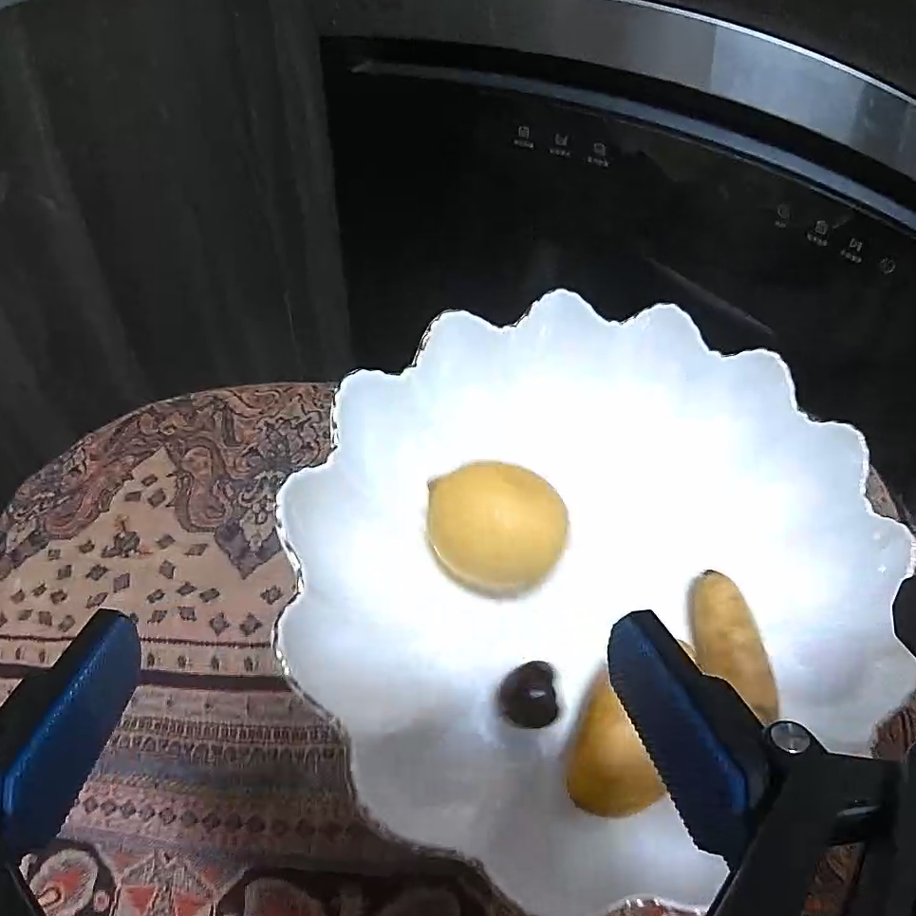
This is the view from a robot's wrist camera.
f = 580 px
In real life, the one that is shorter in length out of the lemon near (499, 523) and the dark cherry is the dark cherry.
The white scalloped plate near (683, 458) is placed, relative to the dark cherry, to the right in this shot.
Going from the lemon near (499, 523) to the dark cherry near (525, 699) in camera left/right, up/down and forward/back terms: 1 cm right, 7 cm down and 3 cm back.
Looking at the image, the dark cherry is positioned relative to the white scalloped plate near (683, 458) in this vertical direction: down.
